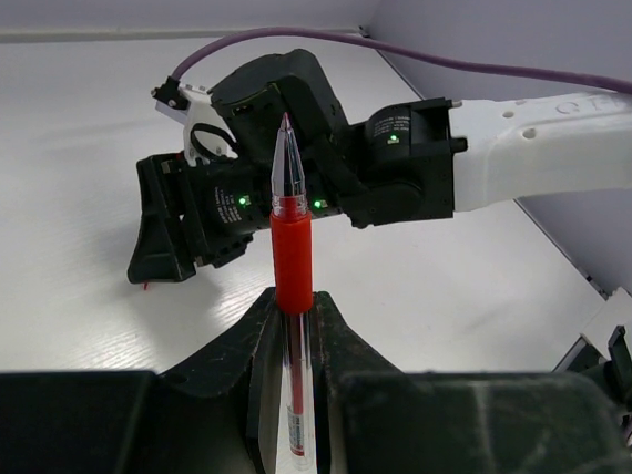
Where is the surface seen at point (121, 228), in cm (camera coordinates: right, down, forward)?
(-19.8, -0.8, 44.0)

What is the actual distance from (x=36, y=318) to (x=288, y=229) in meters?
0.346

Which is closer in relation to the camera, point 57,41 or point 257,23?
point 57,41

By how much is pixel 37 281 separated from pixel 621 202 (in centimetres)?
83.1

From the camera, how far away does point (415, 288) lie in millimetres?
560

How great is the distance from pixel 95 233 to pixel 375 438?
0.453 m

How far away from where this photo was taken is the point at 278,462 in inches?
14.66

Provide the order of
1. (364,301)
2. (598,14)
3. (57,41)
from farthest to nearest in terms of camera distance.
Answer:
(598,14), (57,41), (364,301)

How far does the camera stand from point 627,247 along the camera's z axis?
729 millimetres

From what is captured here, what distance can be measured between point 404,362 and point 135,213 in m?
0.336

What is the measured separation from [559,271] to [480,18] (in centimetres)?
47.7

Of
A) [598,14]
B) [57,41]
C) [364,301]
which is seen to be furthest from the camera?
[598,14]

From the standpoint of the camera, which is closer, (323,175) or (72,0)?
(323,175)

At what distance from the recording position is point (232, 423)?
0.061m

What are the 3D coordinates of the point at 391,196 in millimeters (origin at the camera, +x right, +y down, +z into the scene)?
(49, -26, 282)

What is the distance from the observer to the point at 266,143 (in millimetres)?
277

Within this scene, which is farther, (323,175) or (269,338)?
(323,175)

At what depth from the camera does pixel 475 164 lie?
0.892 ft

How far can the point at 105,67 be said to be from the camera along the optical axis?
0.560 metres

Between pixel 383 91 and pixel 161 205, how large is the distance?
1.959 feet

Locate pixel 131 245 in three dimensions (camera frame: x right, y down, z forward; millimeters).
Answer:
(-185, 8, 434)

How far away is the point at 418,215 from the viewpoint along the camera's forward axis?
0.298m

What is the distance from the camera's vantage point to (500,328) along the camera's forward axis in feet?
1.907
